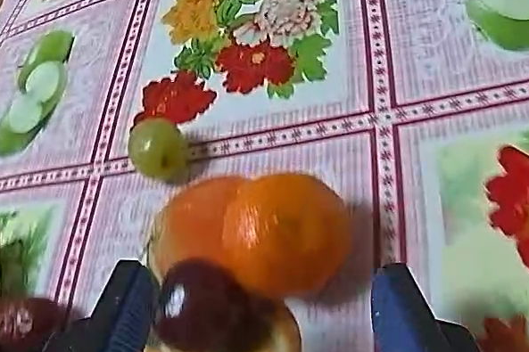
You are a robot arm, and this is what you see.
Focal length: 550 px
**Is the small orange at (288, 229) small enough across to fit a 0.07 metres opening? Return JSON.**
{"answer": true}

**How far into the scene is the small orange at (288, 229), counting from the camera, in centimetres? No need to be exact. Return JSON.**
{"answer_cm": 14}

